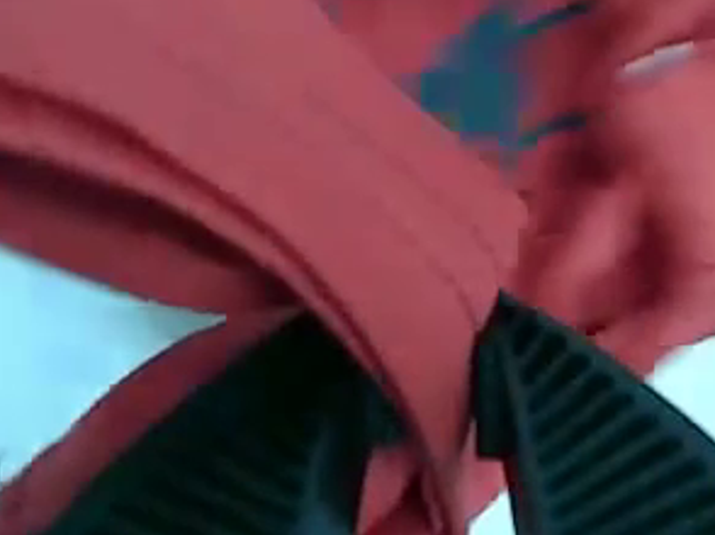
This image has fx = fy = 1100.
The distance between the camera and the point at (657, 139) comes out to 19 cm.
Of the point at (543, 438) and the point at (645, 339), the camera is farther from the point at (645, 339).
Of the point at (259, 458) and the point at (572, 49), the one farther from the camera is the point at (572, 49).
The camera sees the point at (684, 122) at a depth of 19 cm.
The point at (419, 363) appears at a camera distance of 12 cm.
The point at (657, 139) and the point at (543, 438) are 10 cm apart.
